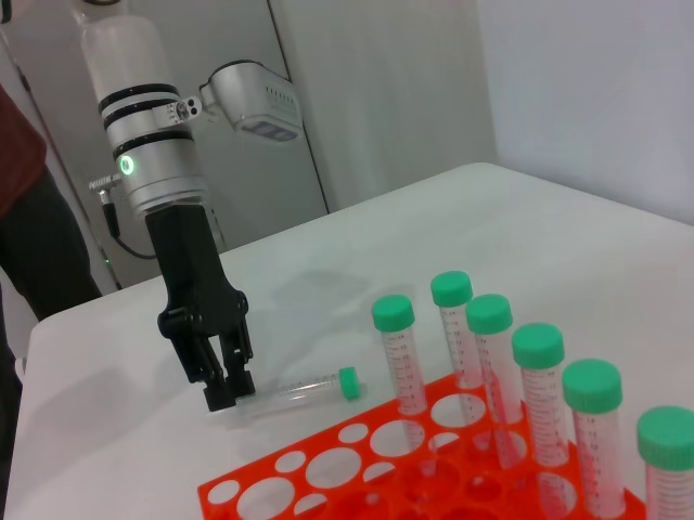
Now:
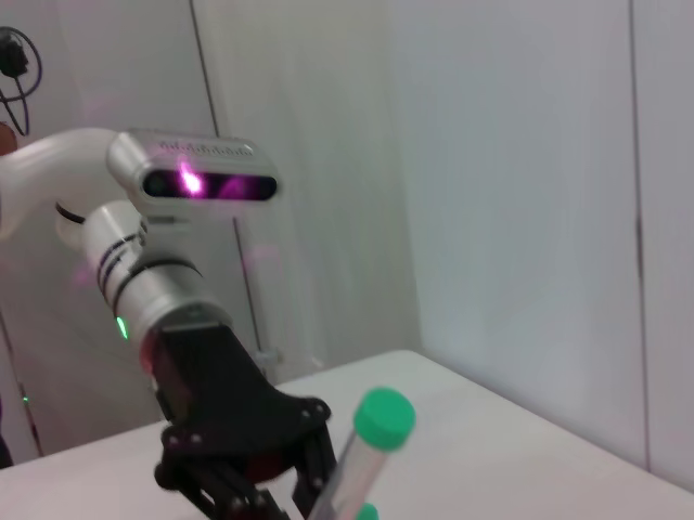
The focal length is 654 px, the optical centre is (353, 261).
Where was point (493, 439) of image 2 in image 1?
[577, 233]
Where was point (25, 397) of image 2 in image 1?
[106, 259]
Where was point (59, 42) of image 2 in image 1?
out of view
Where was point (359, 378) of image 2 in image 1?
[427, 193]
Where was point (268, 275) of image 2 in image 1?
[322, 117]
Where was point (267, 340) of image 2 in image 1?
[328, 186]
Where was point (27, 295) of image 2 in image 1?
[89, 158]
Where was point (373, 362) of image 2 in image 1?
[440, 177]
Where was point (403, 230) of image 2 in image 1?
[464, 36]
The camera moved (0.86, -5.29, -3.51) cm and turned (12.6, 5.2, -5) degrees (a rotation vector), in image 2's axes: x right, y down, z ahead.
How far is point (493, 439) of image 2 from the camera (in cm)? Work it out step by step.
Same point in image 1: (577, 233)
Lens distortion: small
Without the rotation = (577, 233) rotated by (-12.6, -5.2, 5) degrees = (511, 394)
Parallax in y = 394 − 439 = -45 px
Pixels from centre = 394 − 261 = 133 px
Depth = (focal length × move down − pixels from centre × move ahead) ÷ parallax = (654 × (-5.29) − 133 × (-3.51)) ÷ (-45) = (-3459.66 − (-466.83)) ÷ (-45) = -2992.83 ÷ (-45) = 66.5 cm
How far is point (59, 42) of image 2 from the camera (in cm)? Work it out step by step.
Same point in image 1: out of view, so can't triangulate
Depth by eye ≈ 185.3 cm
